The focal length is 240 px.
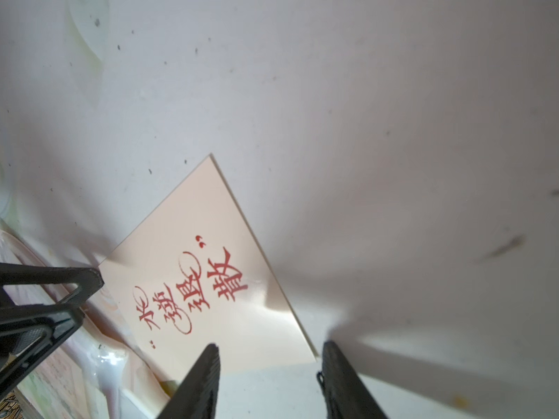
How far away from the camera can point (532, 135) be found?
0.06 m

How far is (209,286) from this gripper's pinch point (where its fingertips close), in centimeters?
4.8

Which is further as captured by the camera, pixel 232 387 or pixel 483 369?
pixel 232 387

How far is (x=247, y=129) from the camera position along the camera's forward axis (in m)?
0.09

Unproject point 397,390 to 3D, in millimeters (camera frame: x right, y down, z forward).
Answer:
(45, 64, 88)

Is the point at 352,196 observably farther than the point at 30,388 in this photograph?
No

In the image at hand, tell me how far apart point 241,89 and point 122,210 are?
0.348 feet

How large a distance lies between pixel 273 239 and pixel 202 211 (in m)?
0.04

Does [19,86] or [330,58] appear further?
[19,86]

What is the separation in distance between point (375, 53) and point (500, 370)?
95 millimetres

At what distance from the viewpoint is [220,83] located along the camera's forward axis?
0.09 metres

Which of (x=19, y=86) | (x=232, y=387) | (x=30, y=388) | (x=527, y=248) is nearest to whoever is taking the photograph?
(x=527, y=248)

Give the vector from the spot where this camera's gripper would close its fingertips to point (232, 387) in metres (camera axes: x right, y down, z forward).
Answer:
(-0.025, 0.044, 0.041)

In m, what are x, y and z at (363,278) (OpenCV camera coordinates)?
(0.030, 0.023, 0.084)

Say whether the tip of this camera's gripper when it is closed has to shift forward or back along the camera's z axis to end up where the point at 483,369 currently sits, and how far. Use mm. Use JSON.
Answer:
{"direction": "back", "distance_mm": 19}

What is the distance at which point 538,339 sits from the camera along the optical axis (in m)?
0.07

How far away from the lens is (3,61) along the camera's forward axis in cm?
16.3

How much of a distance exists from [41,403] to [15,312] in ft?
1.68

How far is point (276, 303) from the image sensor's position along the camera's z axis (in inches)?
4.12

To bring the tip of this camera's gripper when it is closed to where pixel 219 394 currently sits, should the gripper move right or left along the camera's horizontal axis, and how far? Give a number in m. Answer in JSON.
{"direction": "left", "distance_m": 0.034}

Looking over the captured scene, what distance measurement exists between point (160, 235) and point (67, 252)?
13.2cm

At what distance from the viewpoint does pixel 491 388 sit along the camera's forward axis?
0.244ft

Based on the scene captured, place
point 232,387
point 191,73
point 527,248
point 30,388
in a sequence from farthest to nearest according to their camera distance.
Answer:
point 30,388 > point 232,387 > point 191,73 > point 527,248

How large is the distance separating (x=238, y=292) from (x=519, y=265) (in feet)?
0.33

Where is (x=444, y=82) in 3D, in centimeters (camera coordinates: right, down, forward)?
(4.2, -3.0, 6.3)

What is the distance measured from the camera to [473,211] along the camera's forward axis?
6.6cm

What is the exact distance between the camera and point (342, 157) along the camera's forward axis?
7.8cm
